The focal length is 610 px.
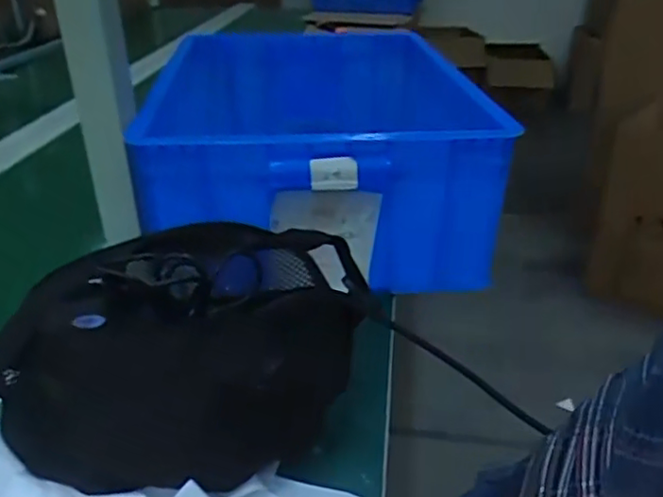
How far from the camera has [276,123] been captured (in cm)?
109.5

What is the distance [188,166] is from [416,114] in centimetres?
51.4

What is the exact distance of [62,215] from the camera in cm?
114.5

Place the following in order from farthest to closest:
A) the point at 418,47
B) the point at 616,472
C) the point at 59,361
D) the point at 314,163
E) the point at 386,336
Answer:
the point at 418,47 → the point at 314,163 → the point at 386,336 → the point at 59,361 → the point at 616,472

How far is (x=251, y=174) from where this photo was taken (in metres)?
0.533

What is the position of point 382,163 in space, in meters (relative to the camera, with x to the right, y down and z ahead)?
(0.045, -0.075, 0.540)

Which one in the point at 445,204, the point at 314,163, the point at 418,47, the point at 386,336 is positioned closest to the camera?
the point at 386,336

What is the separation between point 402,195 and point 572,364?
1.088m

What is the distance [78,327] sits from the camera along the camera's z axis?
38.6 centimetres

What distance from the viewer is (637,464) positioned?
18.3cm

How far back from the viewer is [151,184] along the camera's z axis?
0.545 m

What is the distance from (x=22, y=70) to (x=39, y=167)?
1.447 feet

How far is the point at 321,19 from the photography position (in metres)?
2.342

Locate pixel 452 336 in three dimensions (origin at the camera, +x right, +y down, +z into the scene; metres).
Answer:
(0.307, 0.223, 1.540)

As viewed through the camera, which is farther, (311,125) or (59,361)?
(311,125)

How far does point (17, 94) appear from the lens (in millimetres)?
1454

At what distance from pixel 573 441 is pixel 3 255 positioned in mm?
1173

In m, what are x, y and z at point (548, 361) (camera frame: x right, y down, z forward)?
(0.527, 0.274, 1.481)

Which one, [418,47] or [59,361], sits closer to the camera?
[59,361]

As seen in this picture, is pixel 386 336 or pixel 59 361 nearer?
pixel 59 361

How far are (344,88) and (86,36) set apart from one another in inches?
21.37

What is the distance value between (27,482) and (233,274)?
0.186 metres

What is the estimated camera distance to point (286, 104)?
1050 mm
